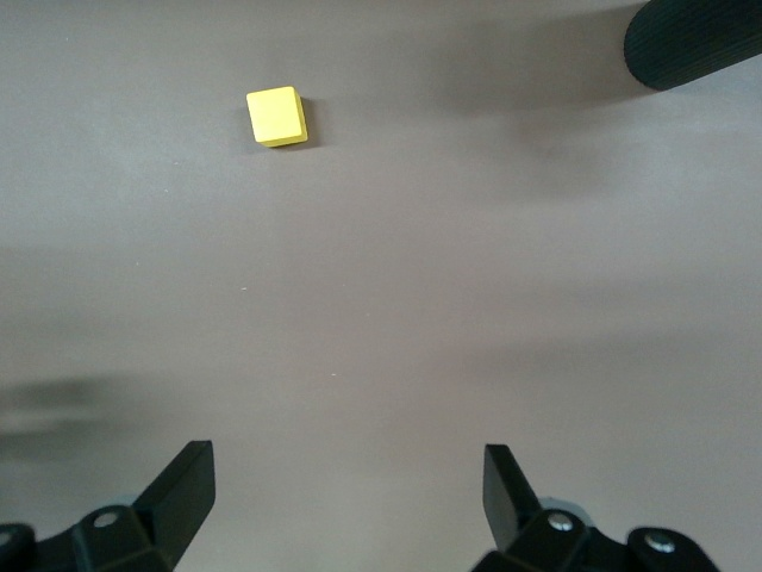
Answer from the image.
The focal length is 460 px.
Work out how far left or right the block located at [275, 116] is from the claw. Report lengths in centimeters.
Something like 9.8 centimetres to the left.
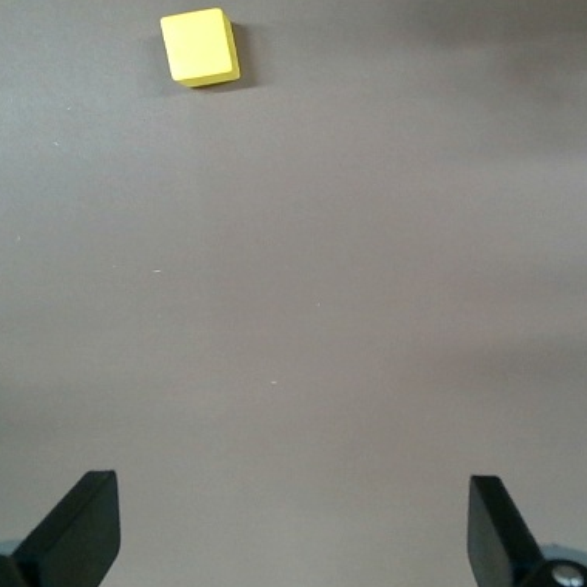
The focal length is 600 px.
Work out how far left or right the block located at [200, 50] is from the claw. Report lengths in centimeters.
Something like 9.6 centimetres to the left.
